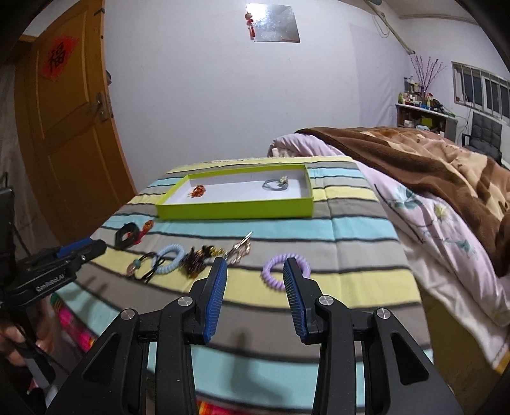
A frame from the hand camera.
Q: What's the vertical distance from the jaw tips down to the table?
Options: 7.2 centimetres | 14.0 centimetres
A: 7.2 centimetres
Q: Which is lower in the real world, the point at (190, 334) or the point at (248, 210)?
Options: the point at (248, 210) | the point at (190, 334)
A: the point at (248, 210)
